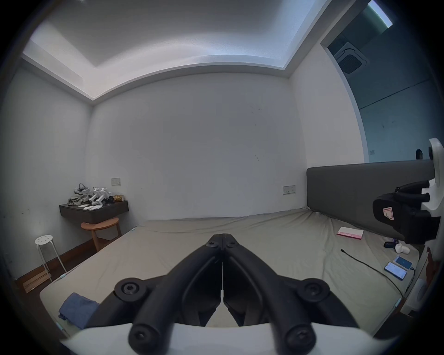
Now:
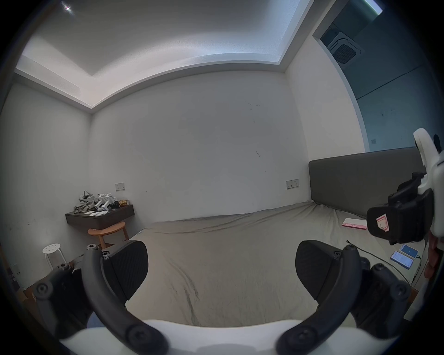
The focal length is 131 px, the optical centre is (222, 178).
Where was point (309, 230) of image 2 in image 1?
[303, 237]
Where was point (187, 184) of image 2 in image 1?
[184, 183]
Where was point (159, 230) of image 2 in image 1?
[153, 229]
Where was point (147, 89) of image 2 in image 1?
[150, 84]
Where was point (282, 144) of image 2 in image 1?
[281, 150]
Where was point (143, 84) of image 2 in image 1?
[146, 79]
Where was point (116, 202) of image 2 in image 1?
[110, 197]
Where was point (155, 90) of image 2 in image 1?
[158, 86]
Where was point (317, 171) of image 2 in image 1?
[315, 178]
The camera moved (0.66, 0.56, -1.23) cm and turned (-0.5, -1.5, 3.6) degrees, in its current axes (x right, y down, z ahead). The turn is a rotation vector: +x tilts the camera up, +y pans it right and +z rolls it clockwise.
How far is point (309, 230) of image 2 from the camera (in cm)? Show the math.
Match in image 1: (303, 237)
Lens distortion: too large to triangulate
Estimated depth ~ 76.2 cm
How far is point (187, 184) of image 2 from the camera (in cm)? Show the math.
Match in image 1: (184, 183)
Lens distortion: small
Corrected for the turn = (184, 183) rotated by (0.5, 1.5, -3.6) degrees = (188, 184)
Shift in x = 188 - 187 = 1 px, too small to triangulate
Estimated depth ~ 142.2 cm
